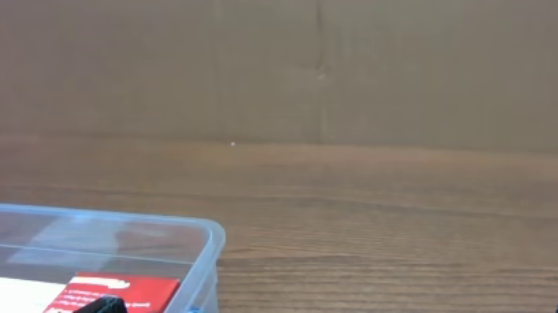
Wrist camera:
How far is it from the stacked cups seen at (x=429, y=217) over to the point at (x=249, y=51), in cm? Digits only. not in frame
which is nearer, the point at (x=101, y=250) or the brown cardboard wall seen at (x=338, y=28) point at (x=101, y=250)
